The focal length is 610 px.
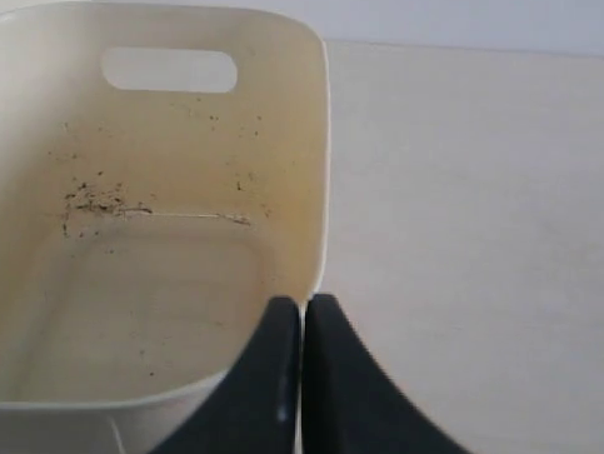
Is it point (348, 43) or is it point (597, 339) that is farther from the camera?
point (348, 43)

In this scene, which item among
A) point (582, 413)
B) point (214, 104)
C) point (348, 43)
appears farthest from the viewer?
point (348, 43)

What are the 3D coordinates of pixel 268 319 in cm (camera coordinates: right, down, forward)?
(-0.6, 1.5, 10.5)

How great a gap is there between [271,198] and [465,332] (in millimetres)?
144

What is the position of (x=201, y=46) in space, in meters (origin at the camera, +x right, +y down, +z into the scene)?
(-0.057, -0.102, 0.344)

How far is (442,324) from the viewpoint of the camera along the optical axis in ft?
1.172

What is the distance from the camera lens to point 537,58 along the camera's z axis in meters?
0.633

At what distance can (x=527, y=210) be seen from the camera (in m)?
0.437

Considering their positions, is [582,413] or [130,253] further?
[130,253]

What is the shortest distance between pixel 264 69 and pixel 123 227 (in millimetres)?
147

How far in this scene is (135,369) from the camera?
1.064 feet

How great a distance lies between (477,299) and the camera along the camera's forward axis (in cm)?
37.2

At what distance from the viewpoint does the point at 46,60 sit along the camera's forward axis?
34.1 cm

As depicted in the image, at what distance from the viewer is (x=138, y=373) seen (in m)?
0.323

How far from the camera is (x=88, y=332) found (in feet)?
1.123

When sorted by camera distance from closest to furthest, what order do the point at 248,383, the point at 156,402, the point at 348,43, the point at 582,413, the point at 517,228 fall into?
1. the point at 248,383
2. the point at 156,402
3. the point at 582,413
4. the point at 517,228
5. the point at 348,43

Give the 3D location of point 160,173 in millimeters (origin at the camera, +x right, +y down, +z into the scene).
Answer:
(-92, -35, 400)

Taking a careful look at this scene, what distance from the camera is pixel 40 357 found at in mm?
329

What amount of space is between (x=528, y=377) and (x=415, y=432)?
0.928 feet

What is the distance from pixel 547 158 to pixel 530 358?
0.207m

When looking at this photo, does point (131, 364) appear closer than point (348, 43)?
Yes

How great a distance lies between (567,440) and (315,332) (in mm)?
254

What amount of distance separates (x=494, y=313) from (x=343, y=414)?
30.7 centimetres
